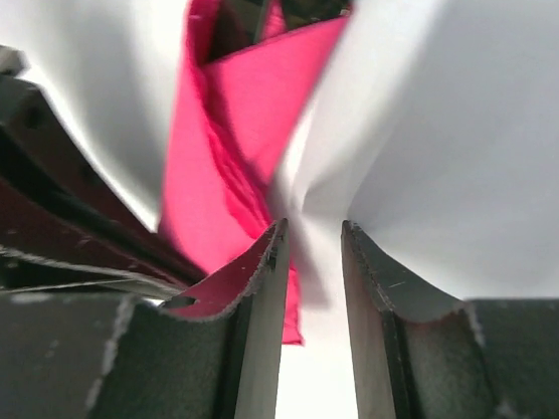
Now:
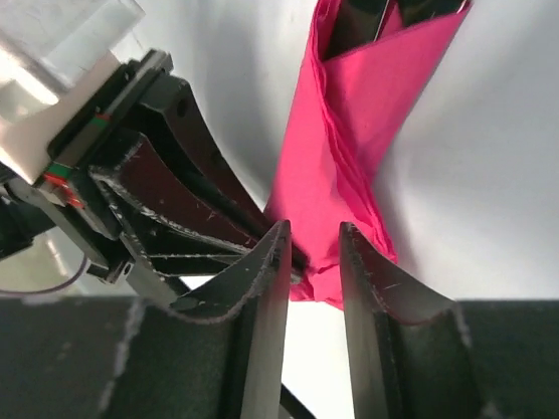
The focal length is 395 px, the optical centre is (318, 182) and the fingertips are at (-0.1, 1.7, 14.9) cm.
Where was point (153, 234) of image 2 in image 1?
[12, 267]
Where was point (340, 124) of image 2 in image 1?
[224, 136]
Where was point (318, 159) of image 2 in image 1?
[203, 173]
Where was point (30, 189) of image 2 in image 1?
out of view
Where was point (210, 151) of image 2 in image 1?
[78, 165]
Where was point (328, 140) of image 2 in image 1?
[212, 153]
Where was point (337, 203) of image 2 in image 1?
[227, 220]
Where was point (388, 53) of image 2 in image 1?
[271, 58]
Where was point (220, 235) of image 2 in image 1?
[97, 262]
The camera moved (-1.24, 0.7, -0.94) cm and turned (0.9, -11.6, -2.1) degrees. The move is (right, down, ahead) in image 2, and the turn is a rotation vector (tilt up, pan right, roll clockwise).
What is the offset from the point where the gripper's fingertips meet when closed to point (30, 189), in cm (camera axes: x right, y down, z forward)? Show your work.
Match in image 1: out of view, so can't triangulate
Estimated depth ~ 16.8 cm
Right of the camera ~ -12.4 cm
Down from the camera ~ 0.3 cm
From the fingertips = (right, down, depth) - fingertips = (-12.4, 0.3, 16.8) - (-0.1, 1.7, 14.9) = (-12.3, -1.4, 1.9) cm
Would closing now pinch that exact spot? no
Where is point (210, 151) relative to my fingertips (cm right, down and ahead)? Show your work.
Match in image 1: (78, 165)
Lens distortion: small
With the camera's turn undone = (78, 165) rotated by (-0.9, 11.6, 2.1) degrees = (177, 166)
Shift in x = 177 - 210 = -33 px
Pixels from centre = 177 - 318 = -141 px
Depth = (focal length * move right - pixels from centre * move ahead) / shift = (395 * (-1.24) - (-141) * (-0.94)) / (-33) = (-489.8 - 132.54) / (-33) = -622.34 / (-33) = 18.9 cm
Right of the camera = (x - centre x) * depth / focal length = (210 - 318) * 18.9 / 395 = -5.2 cm
Down from the camera = (y - centre y) * depth / focal length = (151 - 182) * 18.9 / 395 = -1.5 cm
From the fingertips = (right, down, depth) - fingertips = (-5.2, -1.5, 18.9) - (-0.1, 1.7, 14.9) = (-5.1, -3.2, 4.0) cm
Would closing now pinch that exact spot? no
